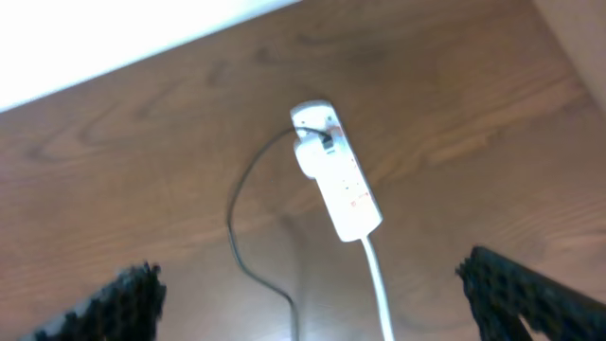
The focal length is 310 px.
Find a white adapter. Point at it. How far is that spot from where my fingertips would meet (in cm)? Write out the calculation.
Where the fingertips would meet: pixel (299, 282), depth ≈ 9.5 cm
White adapter: pixel (327, 159), depth ≈ 42.4 cm
Forward = object depth − fingertip depth = 42.4 − 9.5 = 32.9 cm
Right of the fingertips ≈ 3.7 cm
Down from the fingertips ≈ -4.8 cm
Straight-line distance = √(forward² + right² + down²) = √(32.9² + 3.7² + (-4.8)²) = 33.5 cm
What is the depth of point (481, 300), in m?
0.078
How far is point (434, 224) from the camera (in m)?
0.452
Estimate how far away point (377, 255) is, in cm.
44.9
